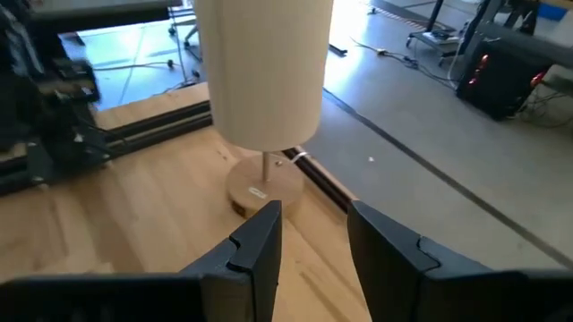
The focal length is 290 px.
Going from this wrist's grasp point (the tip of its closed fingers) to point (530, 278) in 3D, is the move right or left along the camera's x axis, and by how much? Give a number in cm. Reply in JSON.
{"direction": "right", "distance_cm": 2.0}

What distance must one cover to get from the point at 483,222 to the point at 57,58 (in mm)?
1936

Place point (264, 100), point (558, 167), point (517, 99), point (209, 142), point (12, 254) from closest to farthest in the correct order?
point (264, 100) → point (12, 254) → point (209, 142) → point (558, 167) → point (517, 99)

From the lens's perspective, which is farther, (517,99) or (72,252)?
(517,99)

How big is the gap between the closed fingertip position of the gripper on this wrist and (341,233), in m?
0.413

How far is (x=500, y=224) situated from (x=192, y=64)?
256.6 cm

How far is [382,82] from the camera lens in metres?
2.711

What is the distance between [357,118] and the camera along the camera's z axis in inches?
89.15

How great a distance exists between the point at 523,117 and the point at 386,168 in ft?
5.124

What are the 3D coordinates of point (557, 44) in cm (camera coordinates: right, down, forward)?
(198.3, -87.9, 215.2)

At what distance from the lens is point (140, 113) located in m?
0.672

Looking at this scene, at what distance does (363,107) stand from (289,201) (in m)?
2.043

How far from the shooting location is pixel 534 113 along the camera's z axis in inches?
100.21

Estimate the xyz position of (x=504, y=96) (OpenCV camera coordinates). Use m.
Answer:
(1.719, -0.531, 2.323)

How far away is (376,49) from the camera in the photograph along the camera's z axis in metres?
3.206

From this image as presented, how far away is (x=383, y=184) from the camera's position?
1781mm

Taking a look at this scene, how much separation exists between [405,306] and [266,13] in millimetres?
272

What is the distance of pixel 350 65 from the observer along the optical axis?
115.14 inches

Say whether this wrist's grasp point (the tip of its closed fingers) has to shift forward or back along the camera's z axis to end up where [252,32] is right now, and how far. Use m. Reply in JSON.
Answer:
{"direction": "forward", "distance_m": 0.171}

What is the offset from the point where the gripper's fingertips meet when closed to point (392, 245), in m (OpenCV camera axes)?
(0.014, 0.002, -0.039)

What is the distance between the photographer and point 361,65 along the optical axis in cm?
294.0

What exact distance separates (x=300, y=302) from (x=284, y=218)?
5.67 inches

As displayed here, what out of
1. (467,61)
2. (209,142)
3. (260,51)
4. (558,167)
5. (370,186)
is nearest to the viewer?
(260,51)

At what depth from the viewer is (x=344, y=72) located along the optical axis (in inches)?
110.44

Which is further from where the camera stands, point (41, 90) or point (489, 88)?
point (489, 88)

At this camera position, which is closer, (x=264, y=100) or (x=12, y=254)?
(x=264, y=100)

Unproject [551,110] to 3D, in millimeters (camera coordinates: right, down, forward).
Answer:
(2339, -464, 2593)
